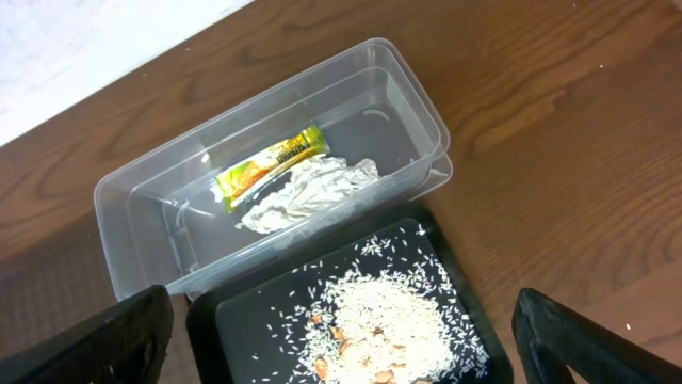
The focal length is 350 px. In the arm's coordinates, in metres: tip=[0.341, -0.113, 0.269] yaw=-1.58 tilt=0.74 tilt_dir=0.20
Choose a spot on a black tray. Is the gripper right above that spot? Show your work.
Black tray: at (230, 315)
Spot straight below the gripper: (388, 301)
Offset right in the image ≈ -0.171 m
Offset up in the image ≈ -0.018 m
Image right, in the arm's axes = (cos(yaw), sin(yaw)) = (cos(-1.58), sin(-1.58)) = (-0.009, -1.000)
Image up, in the arm's axes = (-sin(yaw), cos(yaw)) = (1.000, -0.009)
Move = offset right · image right + offset up · image up = -0.171 · (-0.009, -1.000) + (-0.018) · (1.000, -0.009) = (-0.016, 0.171) m
New position = tip + move = (0.341, -0.113) + (-0.016, 0.171) = (0.325, 0.058) m
Length of the move = √((-0.016)² + 0.171²) = 0.172 m
Lined up (within 0.02 m)? 0.172 ≥ 0.02, so no
